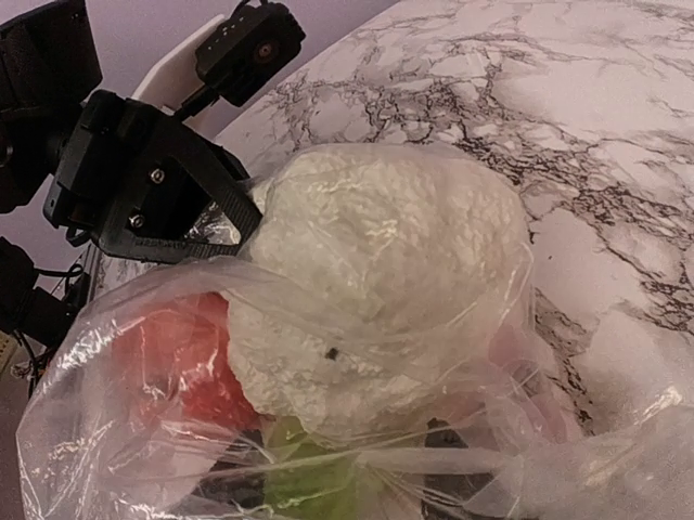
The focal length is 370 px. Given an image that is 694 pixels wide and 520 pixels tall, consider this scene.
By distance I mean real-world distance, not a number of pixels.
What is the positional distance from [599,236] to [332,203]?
0.120 meters

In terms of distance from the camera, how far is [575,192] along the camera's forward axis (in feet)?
0.505

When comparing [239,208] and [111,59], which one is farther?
[111,59]

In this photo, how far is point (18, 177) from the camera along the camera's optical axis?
17.7 cm

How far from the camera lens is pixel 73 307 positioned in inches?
15.60

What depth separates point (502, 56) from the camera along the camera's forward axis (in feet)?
0.813

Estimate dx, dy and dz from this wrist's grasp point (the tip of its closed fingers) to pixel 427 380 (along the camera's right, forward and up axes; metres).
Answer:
(0.024, 0.006, 0.017)

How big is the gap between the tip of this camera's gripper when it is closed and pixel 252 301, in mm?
49

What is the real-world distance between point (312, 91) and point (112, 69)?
32.0 cm

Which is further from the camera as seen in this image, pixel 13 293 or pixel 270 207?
pixel 13 293

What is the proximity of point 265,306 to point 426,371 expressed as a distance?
0.049 m

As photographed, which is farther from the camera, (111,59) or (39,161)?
(111,59)

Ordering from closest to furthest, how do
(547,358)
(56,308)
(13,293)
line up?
(547,358) < (13,293) < (56,308)

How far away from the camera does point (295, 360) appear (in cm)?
10.3

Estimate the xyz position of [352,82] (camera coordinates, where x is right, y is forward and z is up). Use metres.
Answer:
(0.015, 0.347, 0.175)

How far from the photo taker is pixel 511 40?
0.837 feet

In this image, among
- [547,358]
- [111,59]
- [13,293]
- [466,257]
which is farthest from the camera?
[111,59]

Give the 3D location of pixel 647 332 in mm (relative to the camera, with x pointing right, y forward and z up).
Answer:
(116, 104, -28)

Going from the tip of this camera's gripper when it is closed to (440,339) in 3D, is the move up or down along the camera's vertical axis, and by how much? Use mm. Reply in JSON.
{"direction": "up", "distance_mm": 29}

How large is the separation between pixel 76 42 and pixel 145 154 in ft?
0.307

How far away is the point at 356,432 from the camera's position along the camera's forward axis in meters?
0.104

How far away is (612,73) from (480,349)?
0.218 m

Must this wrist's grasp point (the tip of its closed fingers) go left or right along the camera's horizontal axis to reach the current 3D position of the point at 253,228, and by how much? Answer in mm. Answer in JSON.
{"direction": "left", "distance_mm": 33}

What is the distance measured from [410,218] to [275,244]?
1.55 inches

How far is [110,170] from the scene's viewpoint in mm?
140

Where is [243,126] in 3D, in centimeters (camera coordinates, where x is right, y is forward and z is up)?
(-11.8, 43.8, 16.4)

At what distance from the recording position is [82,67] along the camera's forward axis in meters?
0.157
